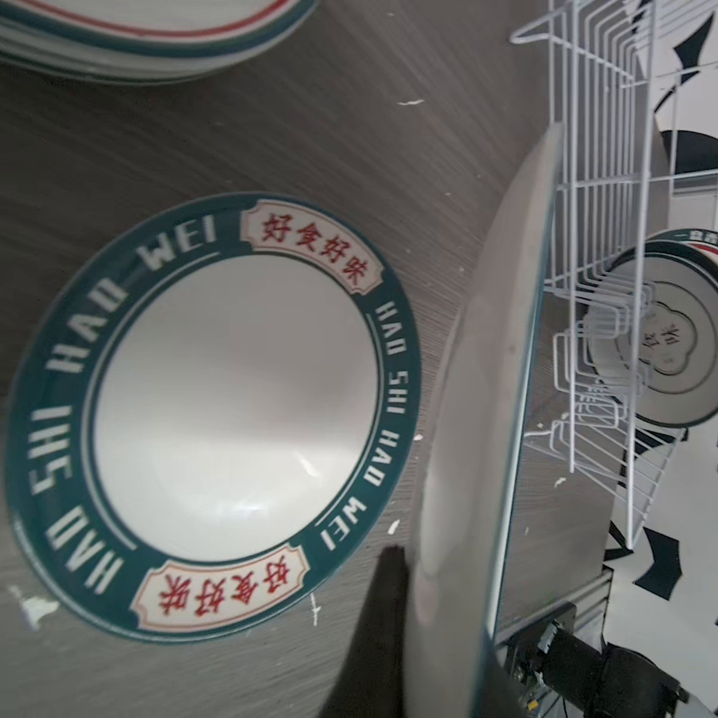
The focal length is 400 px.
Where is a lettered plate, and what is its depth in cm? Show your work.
Location: (216, 392)
Edges: (51, 308), (370, 528)
Apparent span = sqrt((370 - 51)**2 + (528 - 308)**2) = 388 px
Physical span ~ 16.4 cm
Depth = focal length * physical span / apparent span = 400 * 16.4 / 388 = 16.9 cm
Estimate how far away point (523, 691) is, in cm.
47.2
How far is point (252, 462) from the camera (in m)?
0.172
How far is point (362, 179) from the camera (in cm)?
23.0
